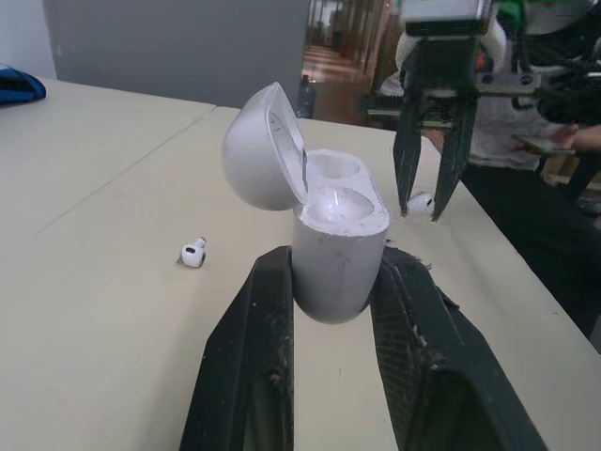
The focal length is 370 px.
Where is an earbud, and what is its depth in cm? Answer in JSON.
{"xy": [192, 254], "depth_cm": 25.5}
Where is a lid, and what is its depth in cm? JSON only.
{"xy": [264, 159], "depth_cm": 7.0}
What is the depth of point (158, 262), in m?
0.270
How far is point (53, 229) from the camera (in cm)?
29.0
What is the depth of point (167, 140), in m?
0.498
